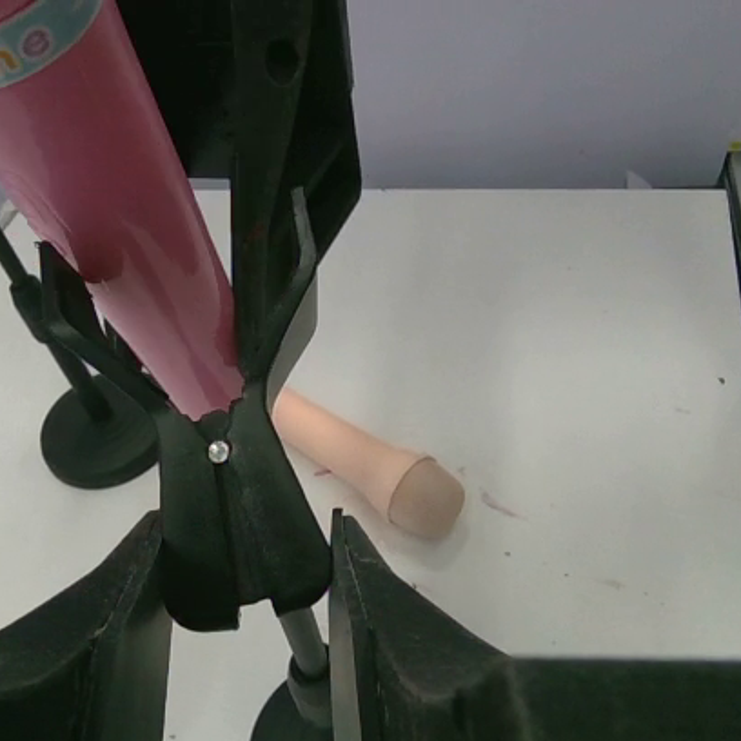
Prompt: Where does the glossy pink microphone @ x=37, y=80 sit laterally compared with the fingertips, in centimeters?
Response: left by 3.1 centimeters

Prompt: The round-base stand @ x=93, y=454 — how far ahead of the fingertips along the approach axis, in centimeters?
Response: 25.4 centimeters

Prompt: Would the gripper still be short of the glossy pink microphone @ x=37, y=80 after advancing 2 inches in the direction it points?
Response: no

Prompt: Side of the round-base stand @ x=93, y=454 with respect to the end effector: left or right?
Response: left

